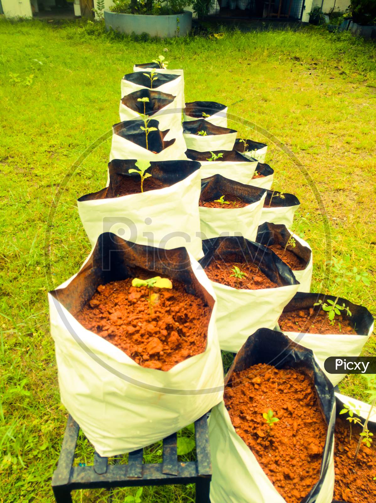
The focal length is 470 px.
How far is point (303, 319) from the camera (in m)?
0.963
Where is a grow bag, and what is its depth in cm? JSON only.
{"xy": [116, 376], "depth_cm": 63.9}
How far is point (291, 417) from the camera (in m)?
0.763
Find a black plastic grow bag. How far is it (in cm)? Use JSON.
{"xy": [125, 267], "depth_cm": 82.4}
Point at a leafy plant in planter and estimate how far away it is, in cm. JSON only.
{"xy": [151, 285], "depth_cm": 68.8}
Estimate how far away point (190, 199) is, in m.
0.966
